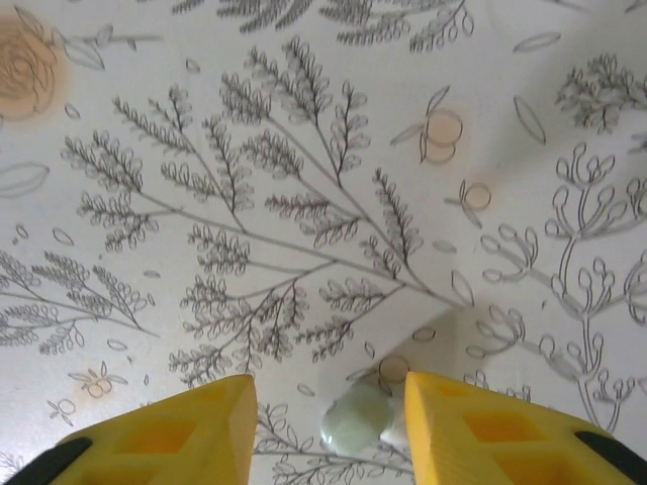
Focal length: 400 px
the small green bud near 356,422 z distance from camera = 11.2 cm
measured depth of pixel 497,385 = 11.5 cm
camera depth of pixel 61,110 = 11.1 cm
pixel 527,26 depth estimate = 9.7 cm
pixel 519,354 depth (from camera) = 11.3 cm
true distance pixel 84,92 to the small green bud near 356,422 = 12.1 cm
sensor-to-pixel 145,181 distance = 11.3 cm
